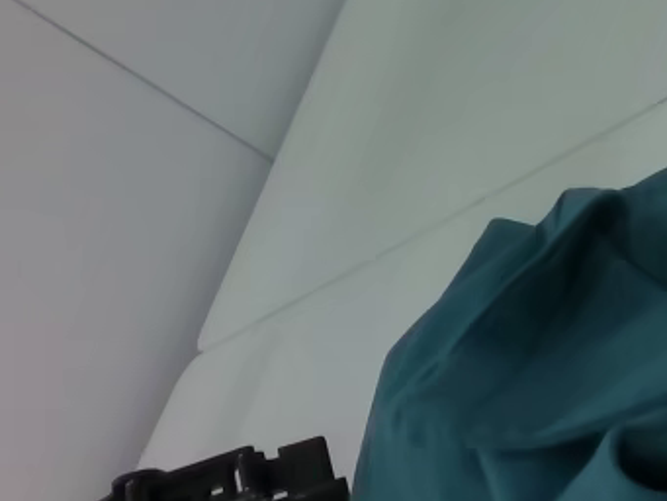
### What's the z-distance of pixel (347,257) from the camera? (in inches) Tell me briefly.
Pixel (347,257) has a depth from the camera of 30.6 inches.

### Report the depth value at pixel (63,6). (in inches) Tell me briefly.
The image puts pixel (63,6) at a depth of 40.8 inches.

### Pixel (73,349) or pixel (464,151): which one is nearer the camera? Use a full sentence.
Out of pixel (73,349) and pixel (464,151), closest to the camera is pixel (464,151).

